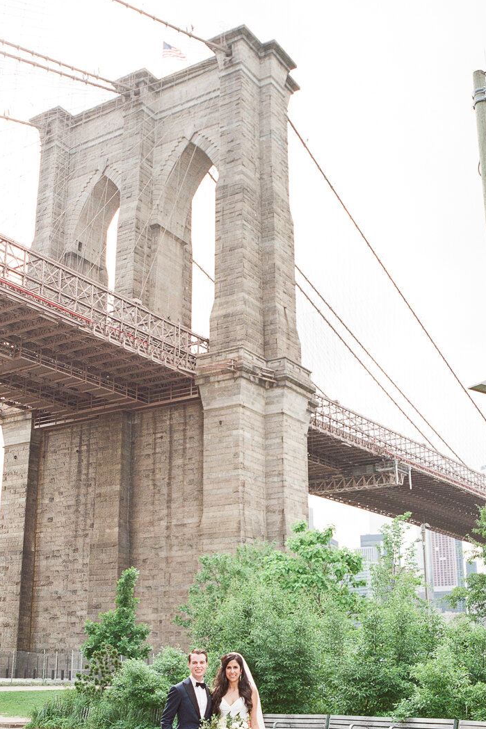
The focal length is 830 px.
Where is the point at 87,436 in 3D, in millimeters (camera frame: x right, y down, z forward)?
(-6186, 2861, 33026)

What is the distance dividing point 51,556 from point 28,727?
16.9m

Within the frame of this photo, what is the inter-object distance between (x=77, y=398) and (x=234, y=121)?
1253 cm

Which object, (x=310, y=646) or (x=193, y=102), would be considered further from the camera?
(x=193, y=102)

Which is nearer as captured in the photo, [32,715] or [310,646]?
[310,646]

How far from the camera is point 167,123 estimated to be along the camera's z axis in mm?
37132

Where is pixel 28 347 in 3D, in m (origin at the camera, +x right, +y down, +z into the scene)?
(-7.35, -0.59, 28.44)

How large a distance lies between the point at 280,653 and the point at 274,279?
66.4 feet

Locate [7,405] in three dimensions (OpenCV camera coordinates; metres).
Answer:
(-9.49, 1.66, 33.39)

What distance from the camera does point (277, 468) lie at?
94.6 ft

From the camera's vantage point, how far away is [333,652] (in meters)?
12.9

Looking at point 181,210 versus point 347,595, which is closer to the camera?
point 347,595

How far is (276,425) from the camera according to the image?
29450mm

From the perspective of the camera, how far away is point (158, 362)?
28188mm

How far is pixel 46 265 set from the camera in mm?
33197

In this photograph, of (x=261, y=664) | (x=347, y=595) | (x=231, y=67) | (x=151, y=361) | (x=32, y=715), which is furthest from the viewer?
(x=231, y=67)

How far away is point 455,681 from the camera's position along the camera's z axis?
10269 millimetres

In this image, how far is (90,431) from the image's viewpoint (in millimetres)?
33001

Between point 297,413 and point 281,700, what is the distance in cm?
1818

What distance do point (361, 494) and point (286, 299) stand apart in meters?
27.0

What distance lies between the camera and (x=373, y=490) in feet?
166

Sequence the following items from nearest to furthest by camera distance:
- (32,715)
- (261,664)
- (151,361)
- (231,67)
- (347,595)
(261,664) < (32,715) < (347,595) < (151,361) < (231,67)

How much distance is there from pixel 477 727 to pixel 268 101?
28782 millimetres
